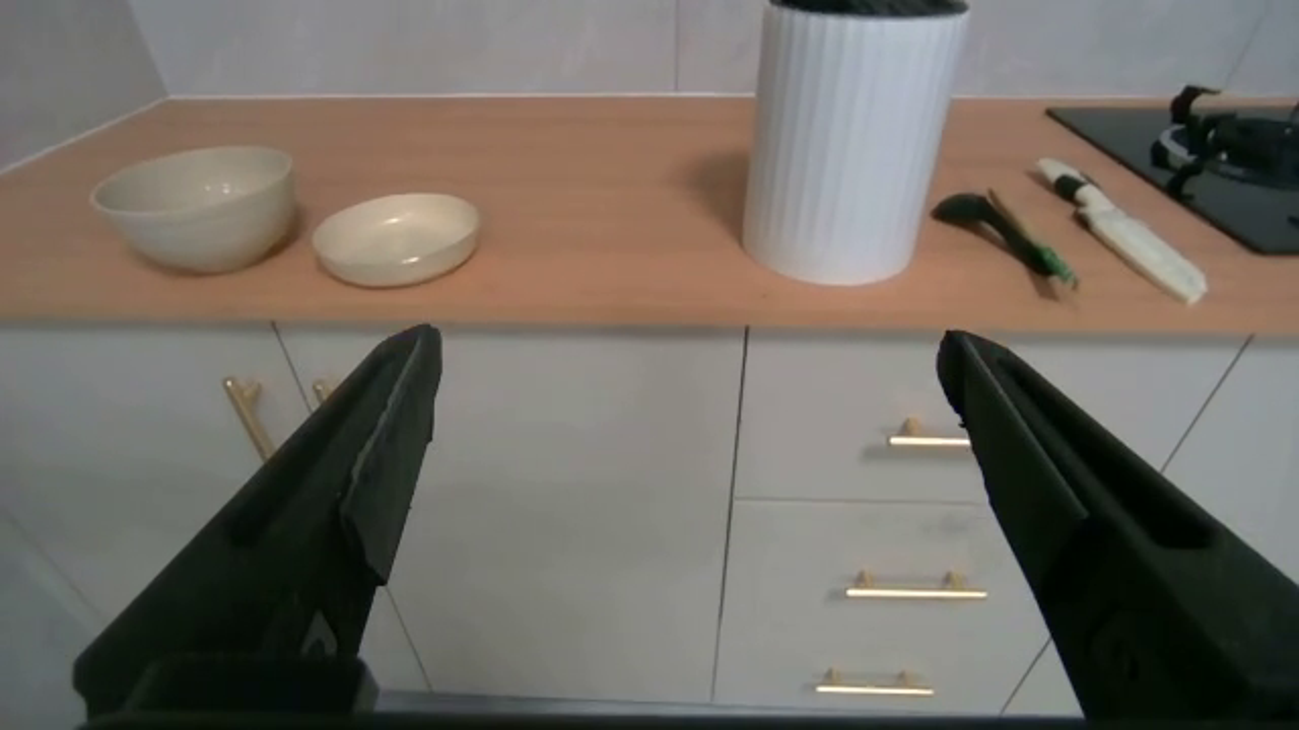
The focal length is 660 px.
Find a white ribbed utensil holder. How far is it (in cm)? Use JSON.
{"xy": [859, 69], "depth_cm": 41.9}
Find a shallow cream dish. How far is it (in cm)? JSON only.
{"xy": [398, 240], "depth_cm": 58.5}
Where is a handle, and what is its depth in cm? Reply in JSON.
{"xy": [954, 591], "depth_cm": 71.3}
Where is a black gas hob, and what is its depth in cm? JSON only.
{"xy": [1214, 153], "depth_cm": 72.2}
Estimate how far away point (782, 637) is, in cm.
80.8
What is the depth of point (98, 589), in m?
0.852
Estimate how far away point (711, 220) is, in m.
0.611
